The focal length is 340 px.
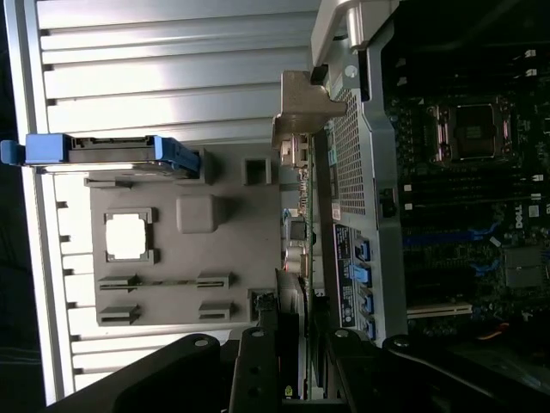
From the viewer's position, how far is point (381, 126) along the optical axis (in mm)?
230

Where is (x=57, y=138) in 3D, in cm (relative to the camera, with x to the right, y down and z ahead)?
(-15.2, -5.0, 23.5)

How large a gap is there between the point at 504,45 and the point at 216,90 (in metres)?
0.33

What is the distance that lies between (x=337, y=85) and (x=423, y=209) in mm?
172

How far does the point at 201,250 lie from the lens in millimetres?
394

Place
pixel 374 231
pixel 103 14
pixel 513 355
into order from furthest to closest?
pixel 103 14, pixel 513 355, pixel 374 231

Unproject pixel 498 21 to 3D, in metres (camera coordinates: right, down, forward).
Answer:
(0.215, -0.182, 0.320)

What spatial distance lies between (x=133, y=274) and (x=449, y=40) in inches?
17.08

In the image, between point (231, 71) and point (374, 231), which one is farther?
point (231, 71)

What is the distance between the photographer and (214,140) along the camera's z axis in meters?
0.40

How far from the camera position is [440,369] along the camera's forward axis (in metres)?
0.09

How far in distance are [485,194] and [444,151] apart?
7.0 cm

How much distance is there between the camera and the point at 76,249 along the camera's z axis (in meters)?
0.40

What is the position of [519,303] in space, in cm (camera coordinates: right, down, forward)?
(28.5, 10.7, 38.8)

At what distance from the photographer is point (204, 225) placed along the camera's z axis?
0.830 feet

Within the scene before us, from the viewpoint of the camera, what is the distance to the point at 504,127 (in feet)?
1.24

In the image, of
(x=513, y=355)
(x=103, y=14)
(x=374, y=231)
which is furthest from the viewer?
(x=103, y=14)

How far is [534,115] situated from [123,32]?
1.584 feet

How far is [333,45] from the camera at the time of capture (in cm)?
29.7

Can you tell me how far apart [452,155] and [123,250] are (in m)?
0.38

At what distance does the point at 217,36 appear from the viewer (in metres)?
0.39

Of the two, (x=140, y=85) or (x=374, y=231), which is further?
(x=140, y=85)
